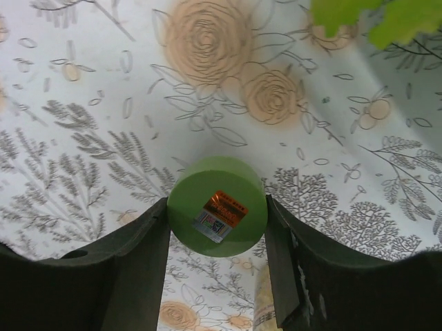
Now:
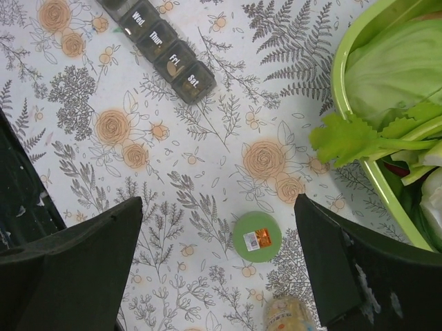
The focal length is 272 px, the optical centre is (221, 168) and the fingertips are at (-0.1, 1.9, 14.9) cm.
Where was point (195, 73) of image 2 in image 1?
out of view
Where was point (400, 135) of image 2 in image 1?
out of view
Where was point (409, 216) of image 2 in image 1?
out of view
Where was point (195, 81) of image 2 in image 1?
out of view
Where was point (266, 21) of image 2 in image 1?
out of view
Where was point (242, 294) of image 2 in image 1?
[221, 264]
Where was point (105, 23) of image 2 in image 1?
out of view
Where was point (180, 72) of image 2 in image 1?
out of view
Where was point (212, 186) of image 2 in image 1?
[125, 116]
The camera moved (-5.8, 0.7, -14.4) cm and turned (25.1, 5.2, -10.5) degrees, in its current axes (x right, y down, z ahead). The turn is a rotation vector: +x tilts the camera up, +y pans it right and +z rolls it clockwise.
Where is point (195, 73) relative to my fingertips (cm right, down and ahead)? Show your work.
Same point in image 1: out of view, so can't triangulate
Depth ~ 26.7 cm
Right of the camera = (x - centre x) * depth / focal length = (195 - 221) * 26.7 / 272 = -2.6 cm
Down from the camera = (y - centre y) * depth / focal length = (73 - 168) * 26.7 / 272 = -9.3 cm
From the fingertips = (right, down, depth) - fingertips = (-2.6, -9.3, 26.7) - (-0.1, 1.9, 14.9) = (-2.5, -11.2, 11.8) cm
Between the fingers? no
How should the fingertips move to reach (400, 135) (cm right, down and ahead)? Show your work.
Same point in image 1: out of view, so can't triangulate
Depth ~ 18.5 cm
Right of the camera = (x - centre x) * depth / focal length = (400 - 221) * 18.5 / 272 = 12.2 cm
Down from the camera = (y - centre y) * depth / focal length = (135 - 168) * 18.5 / 272 = -2.2 cm
From the fingertips = (right, down, depth) - fingertips = (12.2, -2.2, 18.5) - (-0.1, 1.9, 14.9) = (12.3, -4.1, 3.6) cm
Between the fingers? no
